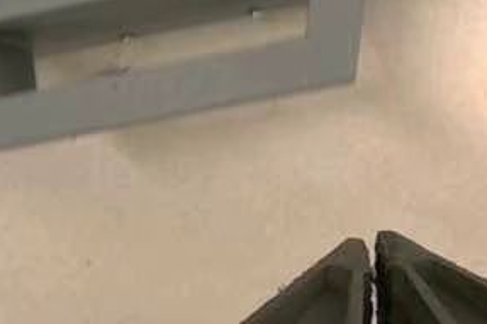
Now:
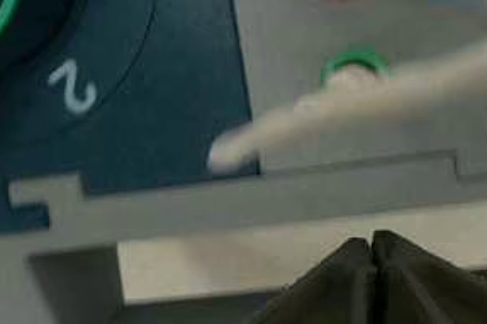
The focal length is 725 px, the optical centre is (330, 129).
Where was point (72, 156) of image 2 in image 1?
out of view
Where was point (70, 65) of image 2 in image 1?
out of view
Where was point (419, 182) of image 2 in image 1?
out of view
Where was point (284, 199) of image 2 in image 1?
out of view
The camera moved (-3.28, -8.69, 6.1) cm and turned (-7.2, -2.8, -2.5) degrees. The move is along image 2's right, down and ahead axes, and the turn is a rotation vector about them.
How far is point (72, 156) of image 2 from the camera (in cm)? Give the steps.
Same point in image 1: out of view, so can't triangulate
Estimated depth ≈ 14.5 cm
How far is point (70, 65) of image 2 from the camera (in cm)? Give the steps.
Same point in image 1: out of view, so can't triangulate
Estimated depth ≈ 14.2 cm
